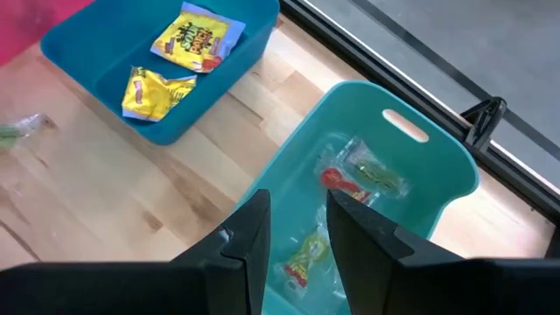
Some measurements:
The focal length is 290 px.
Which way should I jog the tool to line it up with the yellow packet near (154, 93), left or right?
left

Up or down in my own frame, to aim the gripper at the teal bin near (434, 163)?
down

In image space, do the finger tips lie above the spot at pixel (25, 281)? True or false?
true

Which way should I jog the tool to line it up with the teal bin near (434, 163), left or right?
right

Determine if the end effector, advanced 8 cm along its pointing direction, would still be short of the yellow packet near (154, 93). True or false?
true

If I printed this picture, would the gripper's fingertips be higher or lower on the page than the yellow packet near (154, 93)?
lower

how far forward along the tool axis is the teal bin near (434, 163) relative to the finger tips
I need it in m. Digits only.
0.145

